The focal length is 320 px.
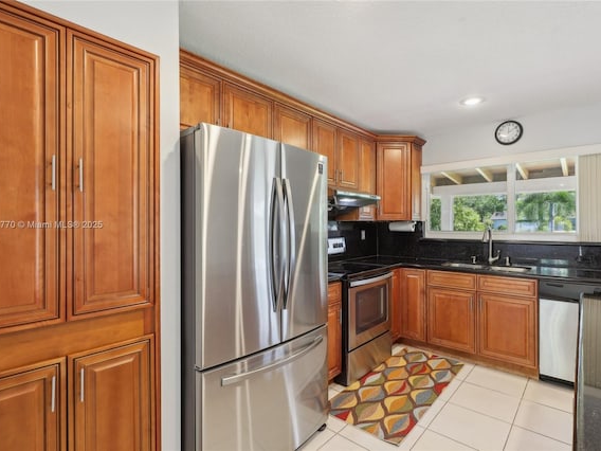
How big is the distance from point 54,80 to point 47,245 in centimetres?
59

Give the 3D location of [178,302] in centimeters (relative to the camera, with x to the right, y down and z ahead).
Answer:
(-58, 37, 155)

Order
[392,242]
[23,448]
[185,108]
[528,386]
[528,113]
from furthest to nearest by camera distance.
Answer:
[392,242], [528,113], [528,386], [185,108], [23,448]

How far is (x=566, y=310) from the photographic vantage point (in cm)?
252

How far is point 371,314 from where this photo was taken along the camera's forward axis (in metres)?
2.91

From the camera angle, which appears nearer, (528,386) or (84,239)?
(84,239)

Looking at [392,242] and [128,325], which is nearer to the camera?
[128,325]

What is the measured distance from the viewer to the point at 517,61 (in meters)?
2.07

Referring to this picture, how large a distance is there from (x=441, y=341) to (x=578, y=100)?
2498 millimetres

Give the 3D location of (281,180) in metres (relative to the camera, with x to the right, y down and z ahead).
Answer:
(-0.10, -0.25, 1.80)

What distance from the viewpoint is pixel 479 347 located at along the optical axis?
298cm

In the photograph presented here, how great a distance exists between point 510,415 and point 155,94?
2949 millimetres

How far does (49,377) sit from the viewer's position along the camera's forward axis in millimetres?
1182

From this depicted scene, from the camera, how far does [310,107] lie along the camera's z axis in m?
2.79

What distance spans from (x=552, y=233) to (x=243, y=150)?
3.20 m

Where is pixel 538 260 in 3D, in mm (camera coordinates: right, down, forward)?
(2375, 354, 3167)

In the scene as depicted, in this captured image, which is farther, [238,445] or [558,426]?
[558,426]

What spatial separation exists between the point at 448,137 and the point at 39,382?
400cm

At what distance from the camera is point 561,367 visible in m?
2.57

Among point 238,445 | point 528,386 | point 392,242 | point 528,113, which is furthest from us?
point 392,242

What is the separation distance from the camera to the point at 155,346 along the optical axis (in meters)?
1.45

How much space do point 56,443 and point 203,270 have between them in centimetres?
80

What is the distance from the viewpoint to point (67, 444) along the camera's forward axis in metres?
1.23
